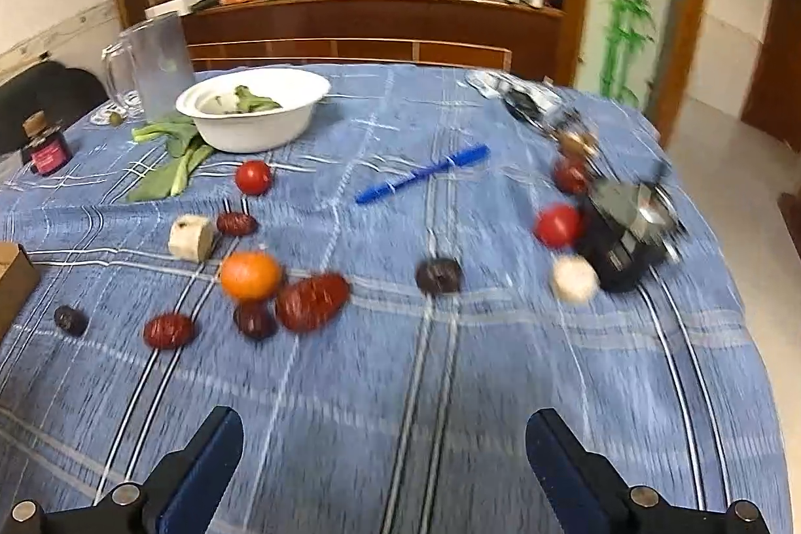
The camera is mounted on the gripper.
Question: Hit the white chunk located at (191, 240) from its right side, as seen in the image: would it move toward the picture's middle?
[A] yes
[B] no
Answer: B

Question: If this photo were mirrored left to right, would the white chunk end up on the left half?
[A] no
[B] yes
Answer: A

